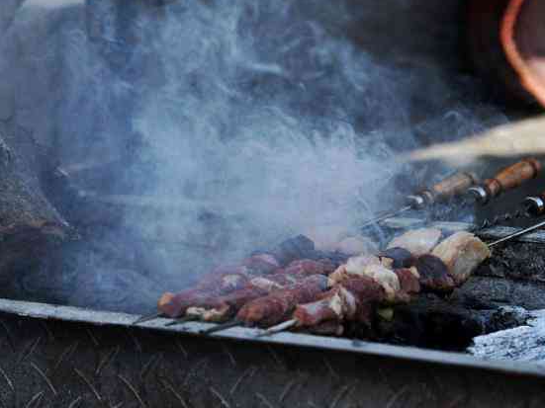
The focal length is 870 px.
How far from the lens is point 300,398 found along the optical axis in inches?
129

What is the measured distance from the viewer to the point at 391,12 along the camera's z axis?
764 cm

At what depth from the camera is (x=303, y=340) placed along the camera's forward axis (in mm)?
3161

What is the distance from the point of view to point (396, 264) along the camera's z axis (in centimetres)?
422

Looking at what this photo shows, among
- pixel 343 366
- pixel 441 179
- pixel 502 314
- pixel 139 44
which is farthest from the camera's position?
pixel 139 44

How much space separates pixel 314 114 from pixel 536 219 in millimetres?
2072

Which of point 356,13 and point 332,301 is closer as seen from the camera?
point 332,301

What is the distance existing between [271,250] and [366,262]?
57 centimetres

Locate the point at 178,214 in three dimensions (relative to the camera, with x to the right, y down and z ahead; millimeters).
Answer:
(-559, 65, 5203)

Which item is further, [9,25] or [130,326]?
[9,25]

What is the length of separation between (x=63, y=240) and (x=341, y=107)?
379 cm

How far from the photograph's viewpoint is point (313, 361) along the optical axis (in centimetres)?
322

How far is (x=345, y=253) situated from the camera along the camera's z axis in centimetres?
440

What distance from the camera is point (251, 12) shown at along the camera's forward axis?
741cm

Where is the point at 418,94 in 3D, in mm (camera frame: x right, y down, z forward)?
(1305, -979, 7740)

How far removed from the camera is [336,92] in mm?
7652

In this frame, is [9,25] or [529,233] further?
[9,25]

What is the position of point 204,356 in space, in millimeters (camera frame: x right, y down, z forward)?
(-264, 590, 3387)

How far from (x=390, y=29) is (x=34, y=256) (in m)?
4.37

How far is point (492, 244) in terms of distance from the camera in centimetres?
444

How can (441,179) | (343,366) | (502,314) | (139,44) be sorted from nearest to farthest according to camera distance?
1. (343,366)
2. (502,314)
3. (441,179)
4. (139,44)

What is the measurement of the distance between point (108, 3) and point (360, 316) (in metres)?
3.47

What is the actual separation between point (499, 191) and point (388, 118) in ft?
9.30
